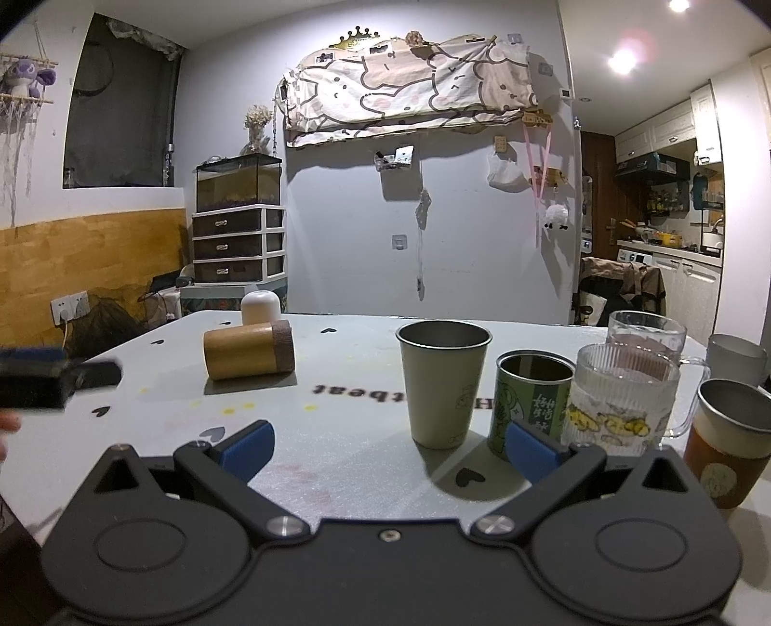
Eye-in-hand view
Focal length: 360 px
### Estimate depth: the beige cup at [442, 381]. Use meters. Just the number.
0.290

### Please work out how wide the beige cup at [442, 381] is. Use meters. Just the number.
0.066

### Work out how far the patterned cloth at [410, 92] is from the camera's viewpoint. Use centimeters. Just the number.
109.9

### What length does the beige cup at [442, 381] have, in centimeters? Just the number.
12.0

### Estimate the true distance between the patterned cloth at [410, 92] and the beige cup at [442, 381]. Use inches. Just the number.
48.3

